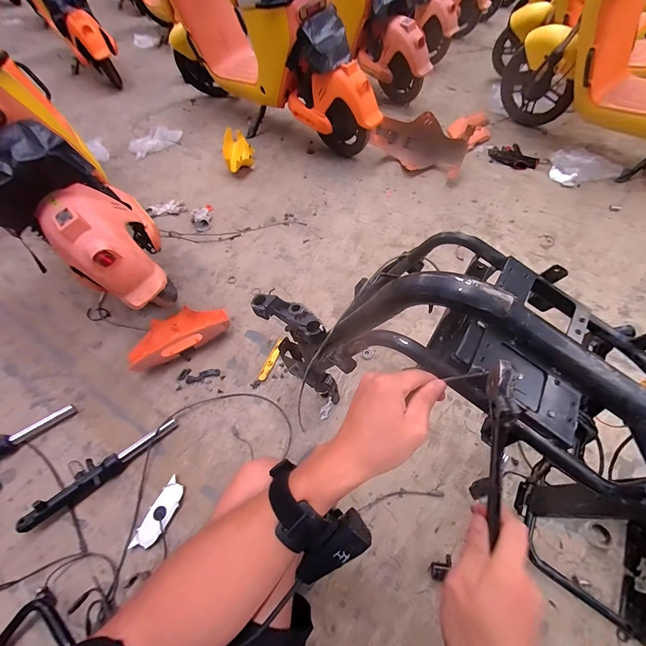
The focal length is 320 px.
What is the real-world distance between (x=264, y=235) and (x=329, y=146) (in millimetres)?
779

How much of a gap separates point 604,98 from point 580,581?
1.734 metres

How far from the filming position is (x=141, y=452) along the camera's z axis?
0.796 m

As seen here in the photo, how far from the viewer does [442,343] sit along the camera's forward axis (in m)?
0.385

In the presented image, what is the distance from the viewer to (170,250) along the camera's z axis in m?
1.315

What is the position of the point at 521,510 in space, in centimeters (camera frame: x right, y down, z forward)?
(41.2, 38.8, 65.6)

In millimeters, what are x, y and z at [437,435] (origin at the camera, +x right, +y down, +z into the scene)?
(294, 290, 814)

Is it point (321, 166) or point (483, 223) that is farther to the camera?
point (321, 166)

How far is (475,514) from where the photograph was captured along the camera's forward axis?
29.2 cm

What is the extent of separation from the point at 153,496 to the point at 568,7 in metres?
2.560

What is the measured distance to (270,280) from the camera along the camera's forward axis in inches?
44.70

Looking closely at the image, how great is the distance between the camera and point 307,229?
4.287ft

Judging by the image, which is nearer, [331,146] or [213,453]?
[213,453]

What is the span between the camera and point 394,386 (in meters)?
0.278

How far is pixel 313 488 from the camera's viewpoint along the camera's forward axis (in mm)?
270

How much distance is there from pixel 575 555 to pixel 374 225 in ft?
3.710

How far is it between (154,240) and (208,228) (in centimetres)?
37.9

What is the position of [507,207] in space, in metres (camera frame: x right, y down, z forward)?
(0.772, -0.487, 1.329)

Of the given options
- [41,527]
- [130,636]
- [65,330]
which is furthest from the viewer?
[65,330]

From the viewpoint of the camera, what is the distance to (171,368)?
950 millimetres

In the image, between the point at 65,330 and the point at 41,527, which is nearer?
the point at 41,527

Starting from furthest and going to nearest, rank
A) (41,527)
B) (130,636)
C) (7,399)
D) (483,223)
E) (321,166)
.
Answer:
(321,166) > (483,223) > (7,399) > (41,527) > (130,636)

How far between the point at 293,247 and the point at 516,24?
1987 mm
